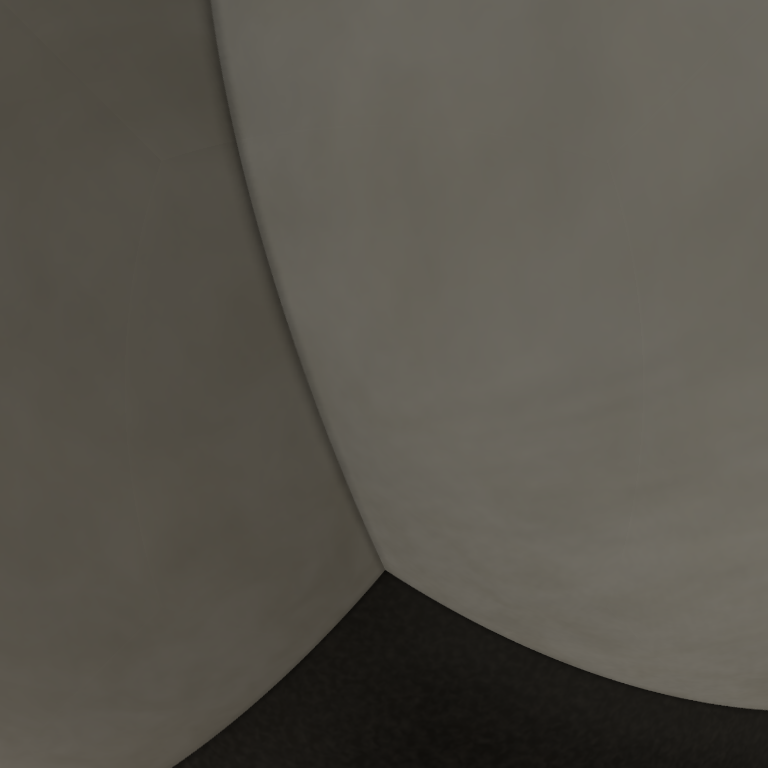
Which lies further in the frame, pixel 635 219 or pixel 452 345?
pixel 452 345

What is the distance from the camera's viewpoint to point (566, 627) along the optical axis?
30.80 inches

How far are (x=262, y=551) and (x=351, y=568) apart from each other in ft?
1.985

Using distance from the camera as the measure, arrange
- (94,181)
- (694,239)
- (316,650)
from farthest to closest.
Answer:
(316,650) > (94,181) > (694,239)

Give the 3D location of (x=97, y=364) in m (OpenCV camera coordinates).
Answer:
(-0.519, -0.035, 0.438)

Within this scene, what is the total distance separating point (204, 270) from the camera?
565 millimetres

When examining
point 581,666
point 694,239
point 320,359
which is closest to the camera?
point 694,239

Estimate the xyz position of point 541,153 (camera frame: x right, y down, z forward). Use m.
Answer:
(0.163, -0.238, 0.256)

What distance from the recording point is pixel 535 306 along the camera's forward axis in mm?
368

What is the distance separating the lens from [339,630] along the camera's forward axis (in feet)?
4.501

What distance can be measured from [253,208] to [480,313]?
52.6cm

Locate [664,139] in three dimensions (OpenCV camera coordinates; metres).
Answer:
(0.259, -0.226, 0.163)

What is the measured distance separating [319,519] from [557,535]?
784mm

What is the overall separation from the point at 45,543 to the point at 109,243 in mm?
618

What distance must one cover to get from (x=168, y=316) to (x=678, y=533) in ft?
3.317

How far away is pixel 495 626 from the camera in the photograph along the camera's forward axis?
1.175 meters

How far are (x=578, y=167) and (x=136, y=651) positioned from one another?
1.396 m

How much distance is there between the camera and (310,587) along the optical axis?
3.720 feet

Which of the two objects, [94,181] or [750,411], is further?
[94,181]

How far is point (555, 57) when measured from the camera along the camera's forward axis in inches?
6.88

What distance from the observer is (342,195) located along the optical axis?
449 millimetres

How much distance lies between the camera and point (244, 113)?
44.8 centimetres

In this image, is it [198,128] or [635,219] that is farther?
[198,128]
